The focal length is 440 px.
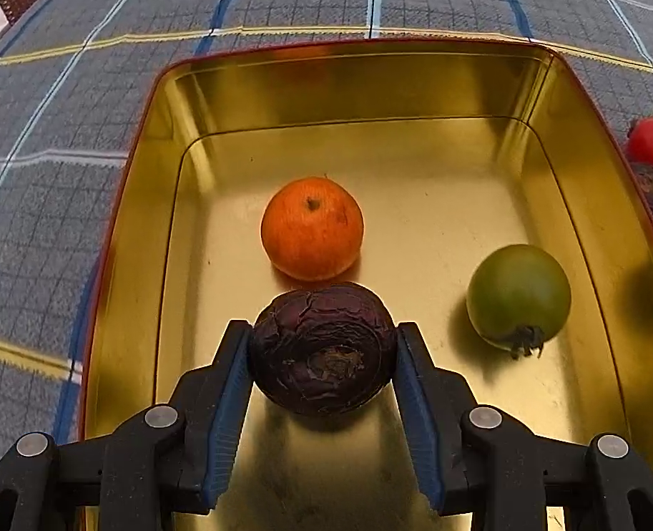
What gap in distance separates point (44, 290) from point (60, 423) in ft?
0.20

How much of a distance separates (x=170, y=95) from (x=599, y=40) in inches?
11.21

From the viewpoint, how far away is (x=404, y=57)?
0.548 feet

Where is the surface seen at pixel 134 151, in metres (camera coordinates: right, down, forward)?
(-0.067, -0.039, 0.139)

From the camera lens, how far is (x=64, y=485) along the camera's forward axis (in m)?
0.07

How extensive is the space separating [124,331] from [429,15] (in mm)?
254

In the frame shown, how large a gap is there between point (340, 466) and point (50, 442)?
96 millimetres

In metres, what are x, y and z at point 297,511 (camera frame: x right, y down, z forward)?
(-0.009, 0.084, 0.132)

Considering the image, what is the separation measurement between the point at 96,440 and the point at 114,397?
0.144 feet

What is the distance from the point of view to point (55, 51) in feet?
0.84

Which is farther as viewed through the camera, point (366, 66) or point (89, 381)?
point (366, 66)

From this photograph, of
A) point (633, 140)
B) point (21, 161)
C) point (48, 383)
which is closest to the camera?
point (48, 383)

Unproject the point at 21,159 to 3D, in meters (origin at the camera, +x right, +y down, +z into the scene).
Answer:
(-0.180, -0.058, 0.208)

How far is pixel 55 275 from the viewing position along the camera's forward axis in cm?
17.3

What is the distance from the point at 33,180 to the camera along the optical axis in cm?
19.8

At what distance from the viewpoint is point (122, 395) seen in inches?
4.89

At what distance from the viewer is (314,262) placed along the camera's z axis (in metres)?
0.15

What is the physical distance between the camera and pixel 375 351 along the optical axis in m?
0.11

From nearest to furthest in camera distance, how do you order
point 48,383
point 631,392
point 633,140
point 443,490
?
point 443,490 < point 631,392 < point 48,383 < point 633,140

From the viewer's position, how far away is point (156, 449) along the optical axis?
7.3cm

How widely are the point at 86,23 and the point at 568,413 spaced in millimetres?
396

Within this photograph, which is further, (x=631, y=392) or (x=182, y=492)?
(x=631, y=392)

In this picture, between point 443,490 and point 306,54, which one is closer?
point 443,490
